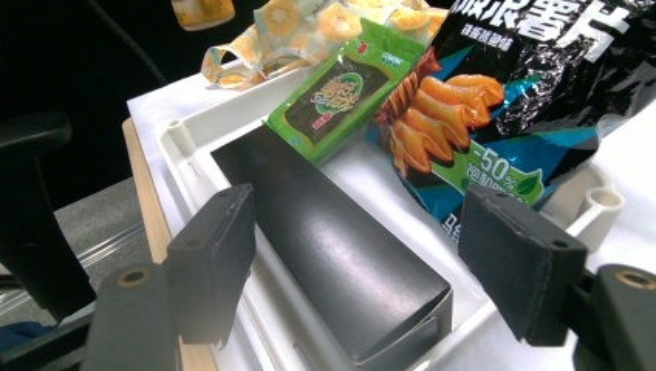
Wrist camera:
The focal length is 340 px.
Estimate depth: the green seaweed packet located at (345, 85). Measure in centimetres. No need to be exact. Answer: 32 cm
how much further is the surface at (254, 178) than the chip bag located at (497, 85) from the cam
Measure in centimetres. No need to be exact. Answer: 4 cm
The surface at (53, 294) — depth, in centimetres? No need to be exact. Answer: 46 cm
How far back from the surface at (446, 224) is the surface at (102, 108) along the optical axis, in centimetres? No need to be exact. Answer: 98 cm
